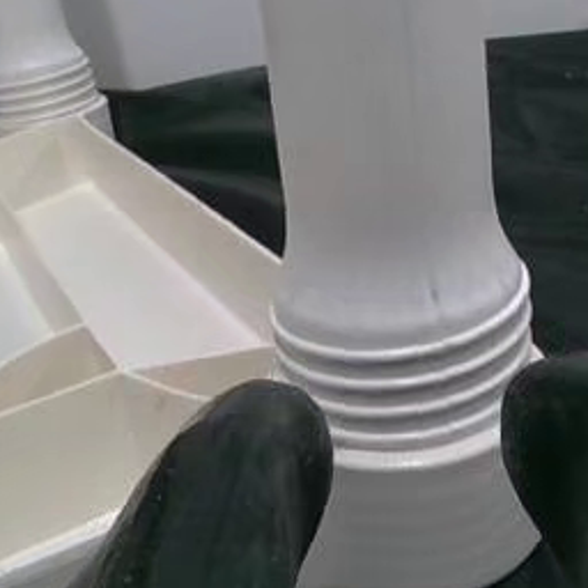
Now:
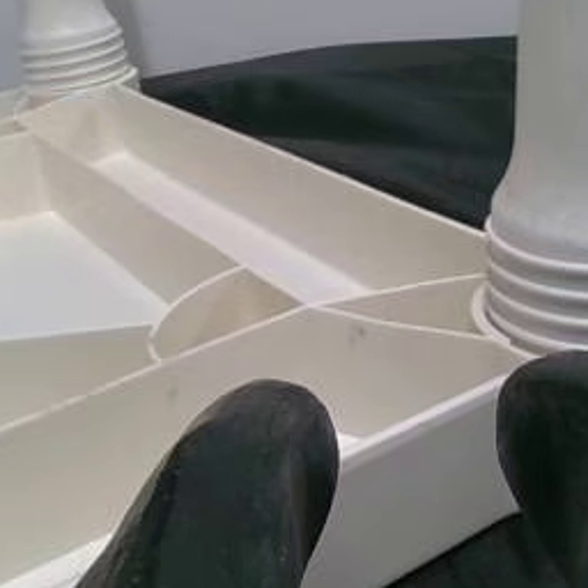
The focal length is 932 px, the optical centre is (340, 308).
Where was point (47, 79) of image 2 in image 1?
[13, 111]
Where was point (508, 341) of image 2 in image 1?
hidden
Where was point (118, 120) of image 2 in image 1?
[79, 152]
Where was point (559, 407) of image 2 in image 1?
on the gripper
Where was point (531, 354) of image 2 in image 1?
hidden
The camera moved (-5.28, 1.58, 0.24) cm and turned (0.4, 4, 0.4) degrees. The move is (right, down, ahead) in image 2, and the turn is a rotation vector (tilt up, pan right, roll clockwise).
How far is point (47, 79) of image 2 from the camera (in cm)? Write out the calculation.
Same point in image 1: (13, 111)
Lens distortion: small
With the camera's turn undone = (13, 111) rotated by (-0.4, -4, -0.4) degrees = (-63, 115)
Shift in x = -63 − 47 = -110 px
Pixels from centre = -63 − 340 = -403 px
Depth = (focal length × move right − pixels from centre × move ahead) / shift = (932 × (-5.28) − (-403) × 0.24) / (-110) = (-4920.96 − (-96.72)) / (-110) = -4824.24 / (-110) = 43.9 cm
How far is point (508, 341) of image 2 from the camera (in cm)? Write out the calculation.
Same point in image 1: hidden, so can't triangulate
Depth by eye ≈ 17.1 cm
